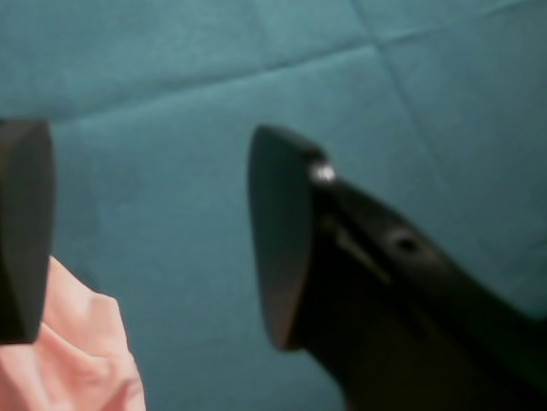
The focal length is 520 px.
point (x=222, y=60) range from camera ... 0.270 meters
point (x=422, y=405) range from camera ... 0.074 meters
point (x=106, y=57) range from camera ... 0.243 meters
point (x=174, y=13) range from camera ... 0.265 meters
